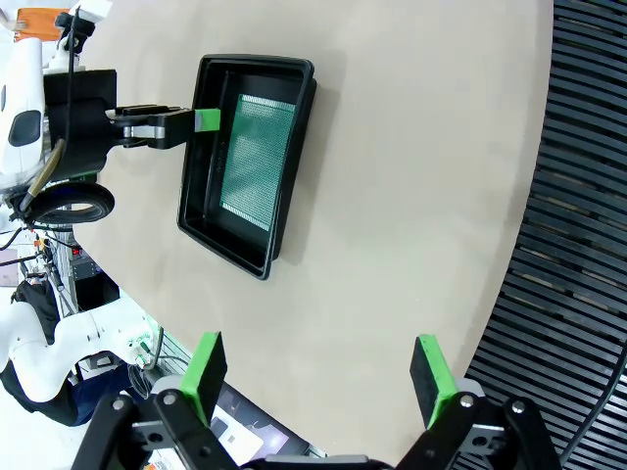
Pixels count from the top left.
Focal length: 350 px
As the crow flies, point x=468, y=247 to the long black ribbed rack at x=578, y=196 is 0.084 m.
In this image, the depth of the long black ribbed rack at x=578, y=196 is roughly 0.156 m.
The distance between the lens and point x=286, y=331 is 0.342 m.
Point x=184, y=129 sits 0.273 m from the camera.
